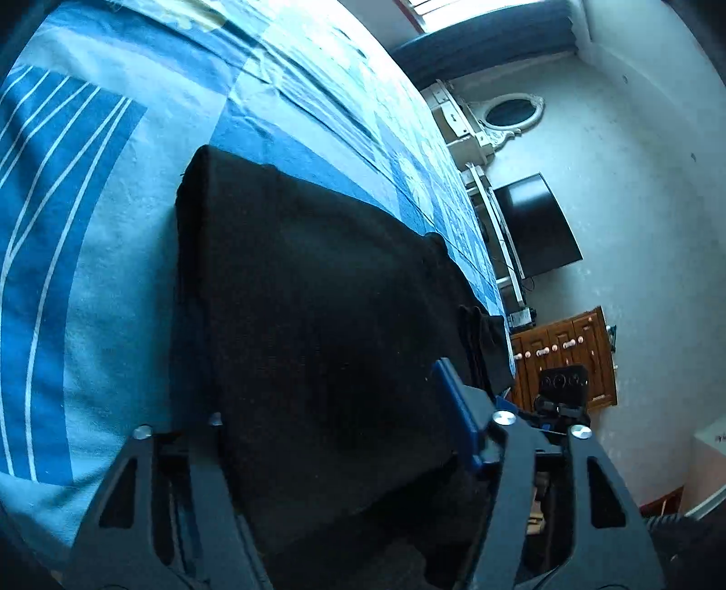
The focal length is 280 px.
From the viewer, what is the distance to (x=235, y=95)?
13.7cm

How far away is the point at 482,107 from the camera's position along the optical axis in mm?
2498

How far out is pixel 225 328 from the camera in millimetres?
73

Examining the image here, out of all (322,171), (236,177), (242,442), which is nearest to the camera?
(242,442)

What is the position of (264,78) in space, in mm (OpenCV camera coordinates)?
(-80, -177, 169)

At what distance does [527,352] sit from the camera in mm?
1577

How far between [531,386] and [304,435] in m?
1.869

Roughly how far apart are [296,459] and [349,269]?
0.086 meters

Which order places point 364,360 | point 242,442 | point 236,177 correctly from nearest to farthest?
point 242,442 < point 236,177 < point 364,360

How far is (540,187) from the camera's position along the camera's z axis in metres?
1.895

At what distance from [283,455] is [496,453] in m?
0.065

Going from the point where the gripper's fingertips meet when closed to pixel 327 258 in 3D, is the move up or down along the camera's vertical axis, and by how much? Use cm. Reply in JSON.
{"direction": "up", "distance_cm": 5.1}

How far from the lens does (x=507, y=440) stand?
0.215 feet

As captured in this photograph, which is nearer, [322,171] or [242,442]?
[242,442]

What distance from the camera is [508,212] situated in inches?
80.04

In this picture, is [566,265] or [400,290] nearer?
[400,290]

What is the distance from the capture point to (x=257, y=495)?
0.201 feet

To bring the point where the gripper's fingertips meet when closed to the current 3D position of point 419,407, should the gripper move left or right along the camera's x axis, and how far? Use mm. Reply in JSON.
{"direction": "right", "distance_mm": 35}

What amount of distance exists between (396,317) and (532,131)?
10.357ft

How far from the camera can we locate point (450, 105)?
2302mm

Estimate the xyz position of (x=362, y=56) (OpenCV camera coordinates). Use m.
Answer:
(-0.001, -0.601, 0.522)

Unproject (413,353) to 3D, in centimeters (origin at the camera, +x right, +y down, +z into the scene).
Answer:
(3.1, 3.6, 16.6)

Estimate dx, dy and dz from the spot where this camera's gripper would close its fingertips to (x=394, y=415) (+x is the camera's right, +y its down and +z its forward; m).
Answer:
(0.016, 0.027, 0.003)

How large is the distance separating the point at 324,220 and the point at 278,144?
3.14 inches

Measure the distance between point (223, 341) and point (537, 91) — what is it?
12.284 feet

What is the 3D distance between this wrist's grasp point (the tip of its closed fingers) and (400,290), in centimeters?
5.9
